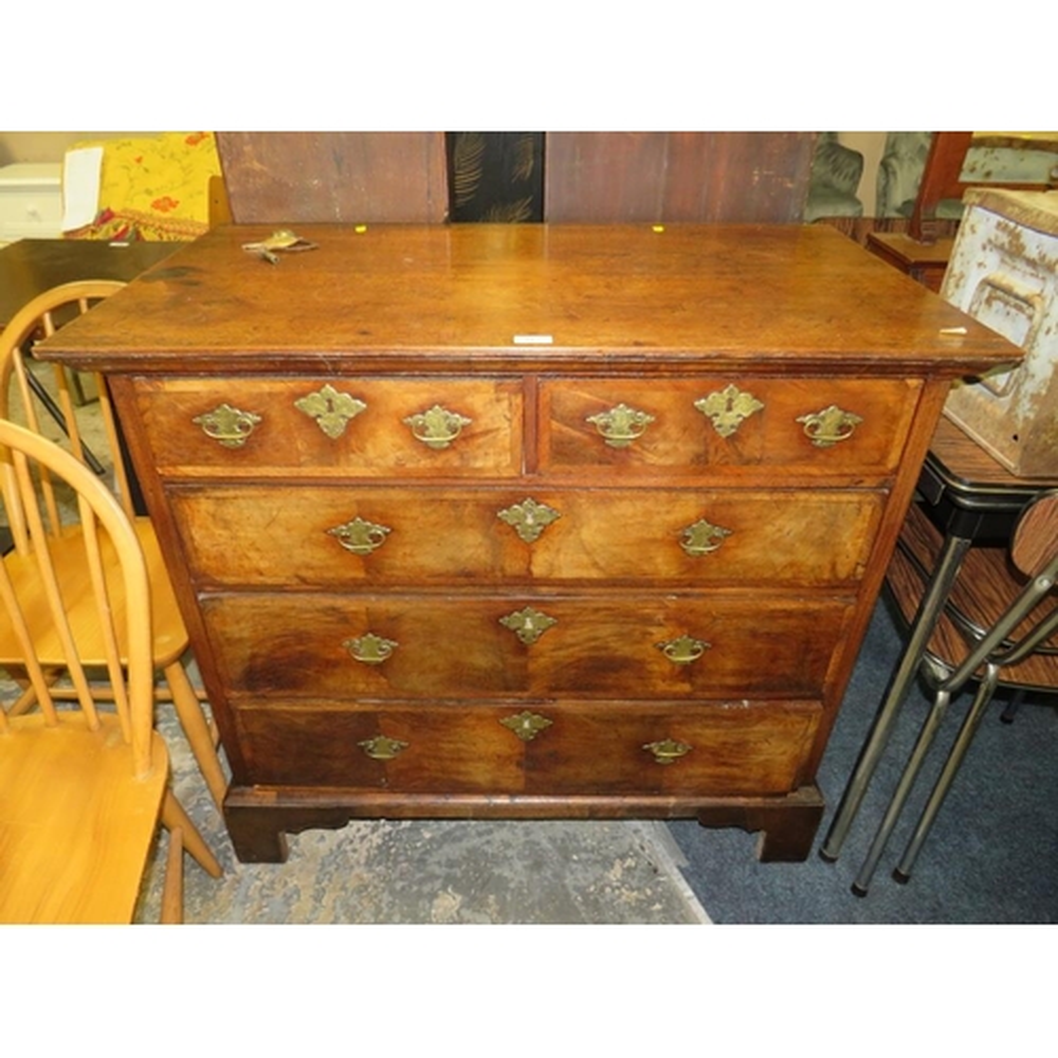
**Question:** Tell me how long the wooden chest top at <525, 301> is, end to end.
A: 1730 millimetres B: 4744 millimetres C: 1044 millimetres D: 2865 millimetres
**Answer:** C

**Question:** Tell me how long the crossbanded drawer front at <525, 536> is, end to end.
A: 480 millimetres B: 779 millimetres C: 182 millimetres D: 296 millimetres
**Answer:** B

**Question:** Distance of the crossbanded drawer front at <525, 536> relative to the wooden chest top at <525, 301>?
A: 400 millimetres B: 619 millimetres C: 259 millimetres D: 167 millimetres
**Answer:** C

